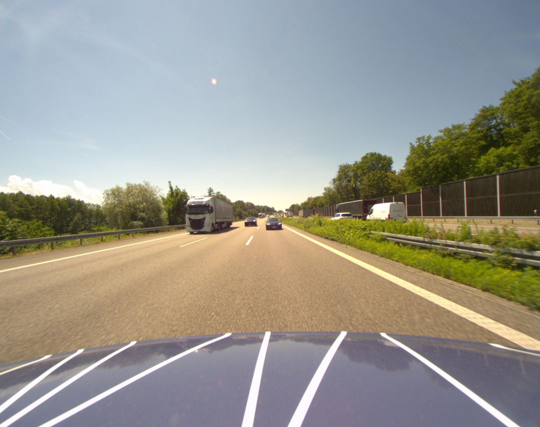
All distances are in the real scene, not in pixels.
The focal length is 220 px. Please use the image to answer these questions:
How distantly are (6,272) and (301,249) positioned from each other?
36.8ft

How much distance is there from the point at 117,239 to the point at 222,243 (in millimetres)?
10962

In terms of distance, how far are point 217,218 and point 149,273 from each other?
1970 cm

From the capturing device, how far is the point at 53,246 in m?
15.5

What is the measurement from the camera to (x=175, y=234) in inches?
952

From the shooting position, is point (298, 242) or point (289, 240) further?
point (289, 240)

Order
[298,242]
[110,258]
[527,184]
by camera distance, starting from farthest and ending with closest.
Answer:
[527,184]
[298,242]
[110,258]

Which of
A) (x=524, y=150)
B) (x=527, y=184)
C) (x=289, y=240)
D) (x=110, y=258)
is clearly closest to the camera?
(x=110, y=258)

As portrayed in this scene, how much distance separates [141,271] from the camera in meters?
7.26

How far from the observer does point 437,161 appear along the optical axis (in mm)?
32985

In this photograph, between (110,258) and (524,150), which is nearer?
(110,258)

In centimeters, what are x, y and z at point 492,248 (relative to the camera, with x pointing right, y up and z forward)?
(523, -84, 530)

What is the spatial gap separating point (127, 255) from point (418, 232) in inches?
488

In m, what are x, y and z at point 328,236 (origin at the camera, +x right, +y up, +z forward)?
(3.70, -1.49, 14.34)

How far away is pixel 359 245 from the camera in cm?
1023

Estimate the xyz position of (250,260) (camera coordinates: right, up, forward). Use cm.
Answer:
(-78, -180, 851)

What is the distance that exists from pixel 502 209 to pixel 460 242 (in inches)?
1063

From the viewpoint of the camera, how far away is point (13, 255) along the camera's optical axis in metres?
10.9

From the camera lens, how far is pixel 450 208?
1235 inches

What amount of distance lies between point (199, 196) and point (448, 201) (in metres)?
33.6

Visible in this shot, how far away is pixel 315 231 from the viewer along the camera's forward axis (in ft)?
59.8

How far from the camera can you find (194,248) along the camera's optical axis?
1232 centimetres

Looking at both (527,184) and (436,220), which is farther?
(436,220)
